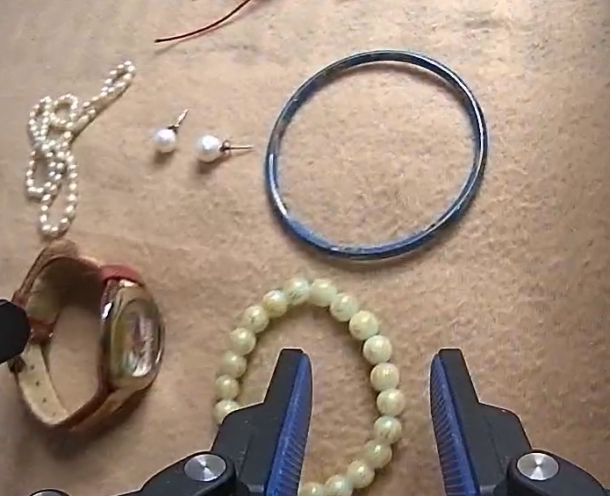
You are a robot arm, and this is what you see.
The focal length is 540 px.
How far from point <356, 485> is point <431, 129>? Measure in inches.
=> Roughly 4.2 inches.
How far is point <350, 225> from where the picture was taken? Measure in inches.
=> Roughly 6.2 inches.
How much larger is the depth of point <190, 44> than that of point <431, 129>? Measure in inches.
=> Roughly 1.8 inches.
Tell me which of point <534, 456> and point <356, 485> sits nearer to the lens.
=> Point <534, 456>.
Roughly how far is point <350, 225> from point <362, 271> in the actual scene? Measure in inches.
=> Roughly 0.6 inches.
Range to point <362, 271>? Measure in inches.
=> Roughly 6.0 inches.
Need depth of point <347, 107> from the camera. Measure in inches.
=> Roughly 6.7 inches.
